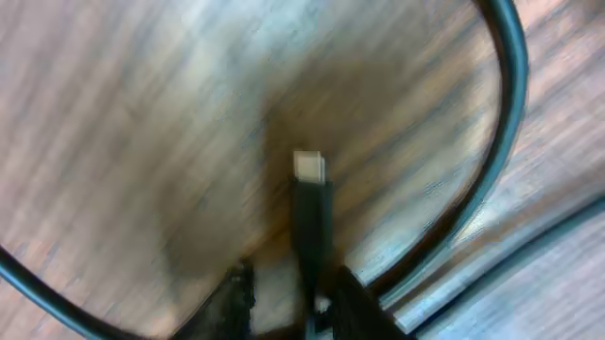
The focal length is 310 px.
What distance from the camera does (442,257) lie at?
0.096 metres

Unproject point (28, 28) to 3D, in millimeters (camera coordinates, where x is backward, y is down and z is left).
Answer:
(-82, -37, 73)

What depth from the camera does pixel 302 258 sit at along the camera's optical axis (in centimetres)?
9.0

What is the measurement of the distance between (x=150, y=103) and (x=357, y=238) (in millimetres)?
72

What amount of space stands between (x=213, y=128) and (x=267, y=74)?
0.022 metres

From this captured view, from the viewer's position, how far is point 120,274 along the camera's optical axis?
0.101m

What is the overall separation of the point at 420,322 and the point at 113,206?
0.106 m

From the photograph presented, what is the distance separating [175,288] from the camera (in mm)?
102

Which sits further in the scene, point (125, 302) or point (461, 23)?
point (125, 302)

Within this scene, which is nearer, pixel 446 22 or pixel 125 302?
pixel 446 22

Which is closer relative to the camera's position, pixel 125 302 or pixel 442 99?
pixel 442 99

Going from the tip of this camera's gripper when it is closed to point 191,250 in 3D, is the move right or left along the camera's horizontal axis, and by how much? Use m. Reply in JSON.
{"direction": "left", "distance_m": 0.034}

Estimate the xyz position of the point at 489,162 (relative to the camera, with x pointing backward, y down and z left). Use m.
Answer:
(-0.086, -0.002, -0.054)

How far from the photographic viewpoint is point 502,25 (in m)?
0.077

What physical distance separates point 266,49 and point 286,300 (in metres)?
0.079

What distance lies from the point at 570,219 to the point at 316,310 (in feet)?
0.267

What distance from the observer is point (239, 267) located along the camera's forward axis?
9.9 centimetres

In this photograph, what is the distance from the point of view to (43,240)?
0.324ft

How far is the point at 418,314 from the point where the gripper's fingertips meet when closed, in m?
0.043

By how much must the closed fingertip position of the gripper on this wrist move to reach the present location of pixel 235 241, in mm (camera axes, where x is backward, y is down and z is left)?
(-2, -12, 20)

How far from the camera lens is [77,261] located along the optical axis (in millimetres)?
101

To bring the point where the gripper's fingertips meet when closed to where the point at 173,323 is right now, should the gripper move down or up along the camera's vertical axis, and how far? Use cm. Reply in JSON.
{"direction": "down", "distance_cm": 1.9}

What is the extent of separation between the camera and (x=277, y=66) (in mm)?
82

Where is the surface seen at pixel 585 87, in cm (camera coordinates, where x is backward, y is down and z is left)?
(-8.1, -2.2, -7.6)

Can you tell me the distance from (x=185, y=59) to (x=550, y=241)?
0.120 metres
